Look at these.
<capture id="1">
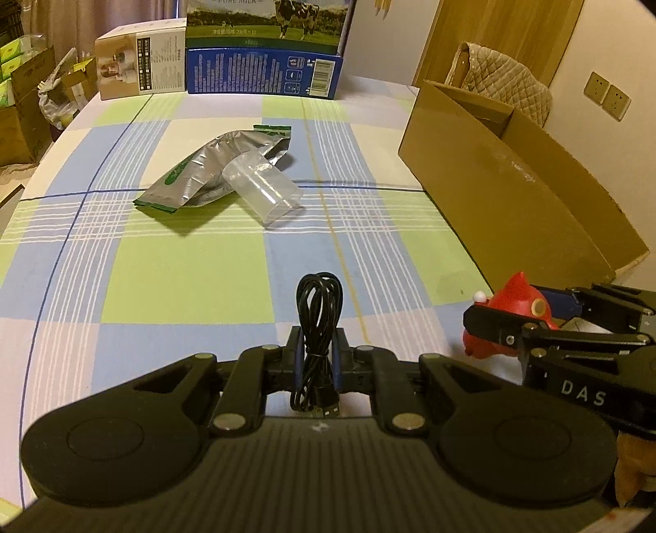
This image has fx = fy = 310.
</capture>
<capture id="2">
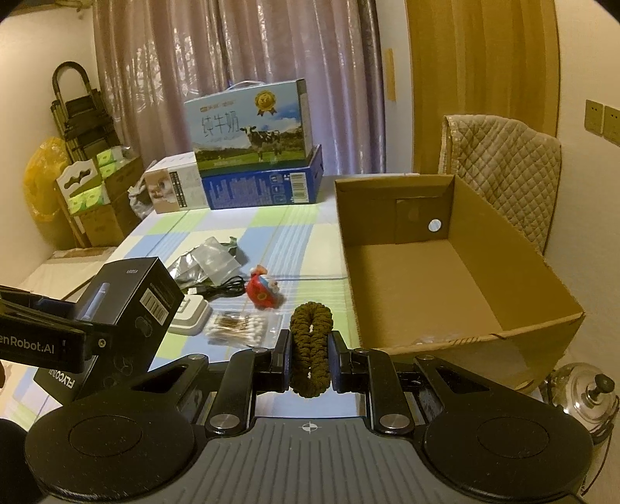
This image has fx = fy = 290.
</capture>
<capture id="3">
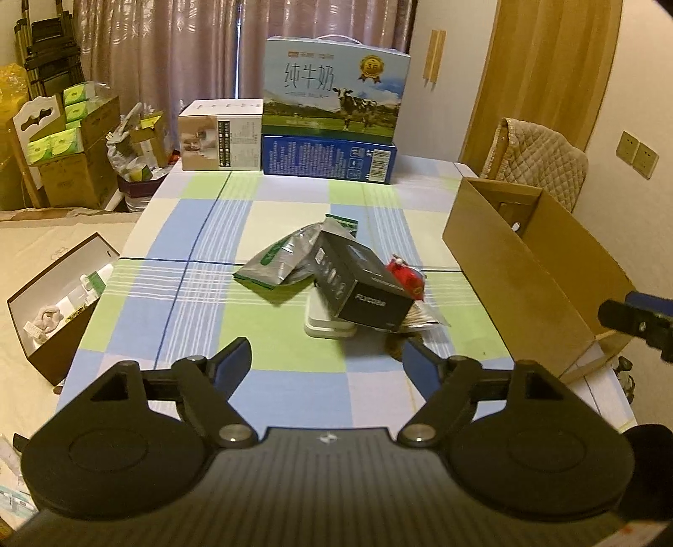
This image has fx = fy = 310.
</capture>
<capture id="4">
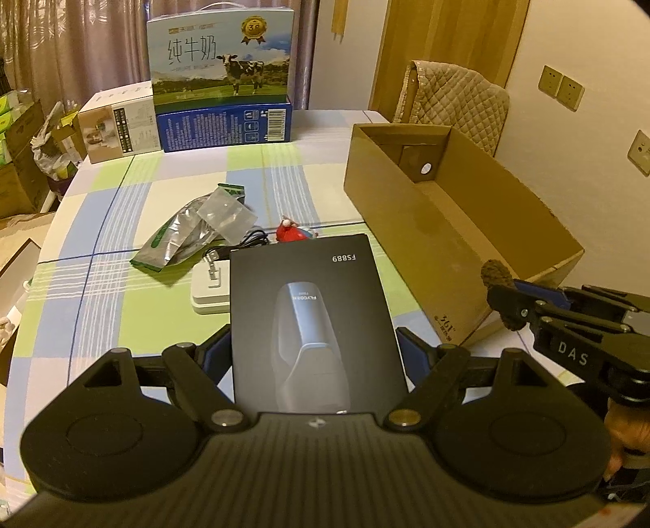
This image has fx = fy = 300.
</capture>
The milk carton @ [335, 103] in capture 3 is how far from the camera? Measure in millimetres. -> 553
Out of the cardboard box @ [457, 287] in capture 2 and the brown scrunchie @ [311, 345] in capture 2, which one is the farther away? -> cardboard box
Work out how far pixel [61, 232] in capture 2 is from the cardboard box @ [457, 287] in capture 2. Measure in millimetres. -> 1924
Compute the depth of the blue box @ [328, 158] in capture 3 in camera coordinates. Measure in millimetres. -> 630
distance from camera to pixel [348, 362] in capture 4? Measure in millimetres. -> 126
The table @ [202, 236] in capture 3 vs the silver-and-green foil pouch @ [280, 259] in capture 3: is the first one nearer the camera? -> No.
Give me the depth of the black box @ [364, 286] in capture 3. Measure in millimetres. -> 293
